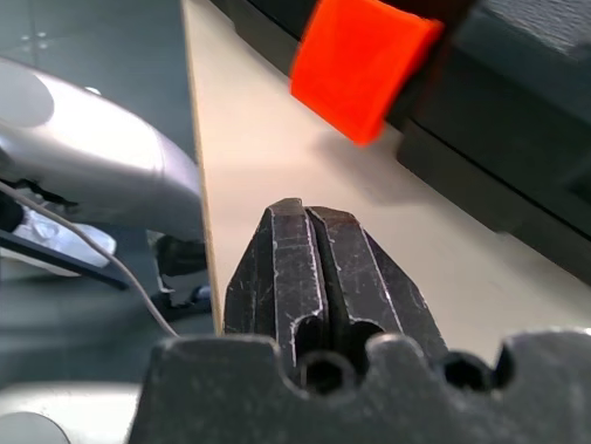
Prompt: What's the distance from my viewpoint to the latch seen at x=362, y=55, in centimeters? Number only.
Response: 12.0

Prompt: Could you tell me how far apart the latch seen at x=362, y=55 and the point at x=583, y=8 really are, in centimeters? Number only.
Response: 5.1

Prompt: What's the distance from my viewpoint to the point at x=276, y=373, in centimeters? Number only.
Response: 5.2

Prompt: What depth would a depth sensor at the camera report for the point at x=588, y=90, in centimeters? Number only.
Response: 10.3

